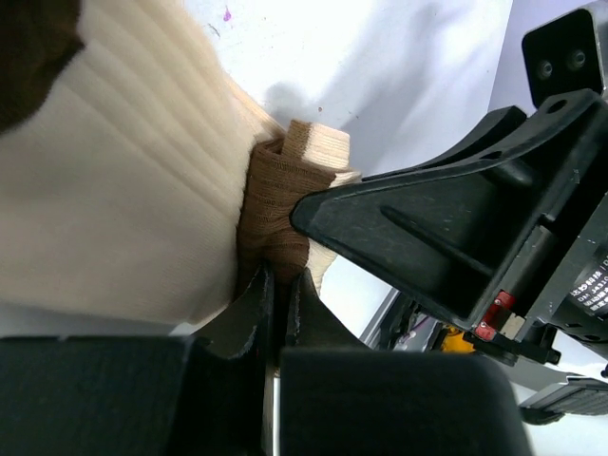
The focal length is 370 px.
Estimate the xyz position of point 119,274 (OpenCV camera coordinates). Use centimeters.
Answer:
(-5.3, 1.3, 10.6)

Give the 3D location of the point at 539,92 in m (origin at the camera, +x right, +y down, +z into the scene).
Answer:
(0.126, -0.073, 0.195)

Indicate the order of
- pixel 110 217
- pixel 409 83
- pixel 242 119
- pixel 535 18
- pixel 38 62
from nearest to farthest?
pixel 38 62 → pixel 110 217 → pixel 242 119 → pixel 409 83 → pixel 535 18

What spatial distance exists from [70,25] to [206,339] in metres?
0.069

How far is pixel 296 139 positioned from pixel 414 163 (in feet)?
0.676

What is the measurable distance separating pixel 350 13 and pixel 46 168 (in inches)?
5.58

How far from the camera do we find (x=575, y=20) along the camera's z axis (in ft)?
0.547

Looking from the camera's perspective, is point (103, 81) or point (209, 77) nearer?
point (103, 81)

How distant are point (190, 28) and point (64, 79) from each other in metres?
0.036

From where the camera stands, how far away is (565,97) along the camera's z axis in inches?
5.65

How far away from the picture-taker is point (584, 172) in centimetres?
13.5

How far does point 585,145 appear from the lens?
0.133 meters

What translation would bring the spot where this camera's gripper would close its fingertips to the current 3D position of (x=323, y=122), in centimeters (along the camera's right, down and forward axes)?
(1.6, -6.9, 2.7)

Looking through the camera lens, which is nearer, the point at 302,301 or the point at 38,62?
the point at 38,62

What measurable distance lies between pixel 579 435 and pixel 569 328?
973mm

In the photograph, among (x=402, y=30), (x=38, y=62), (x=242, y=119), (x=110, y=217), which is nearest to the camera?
(x=38, y=62)

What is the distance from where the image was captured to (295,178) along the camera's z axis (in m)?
0.132

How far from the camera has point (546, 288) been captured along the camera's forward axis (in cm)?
13.5

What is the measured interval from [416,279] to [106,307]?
10.9 centimetres

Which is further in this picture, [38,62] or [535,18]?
[535,18]

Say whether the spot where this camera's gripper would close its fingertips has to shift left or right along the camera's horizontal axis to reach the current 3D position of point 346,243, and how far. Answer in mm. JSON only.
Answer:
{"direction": "right", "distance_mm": 22}

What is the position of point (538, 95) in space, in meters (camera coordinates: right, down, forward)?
(0.126, -0.072, 0.196)

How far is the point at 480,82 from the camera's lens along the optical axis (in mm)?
421

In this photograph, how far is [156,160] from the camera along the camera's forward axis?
0.336 ft

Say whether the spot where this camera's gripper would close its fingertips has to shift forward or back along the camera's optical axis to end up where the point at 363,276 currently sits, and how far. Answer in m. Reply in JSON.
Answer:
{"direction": "forward", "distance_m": 0.150}

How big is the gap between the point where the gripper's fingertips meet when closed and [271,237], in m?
0.021

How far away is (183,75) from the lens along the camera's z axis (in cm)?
10.0
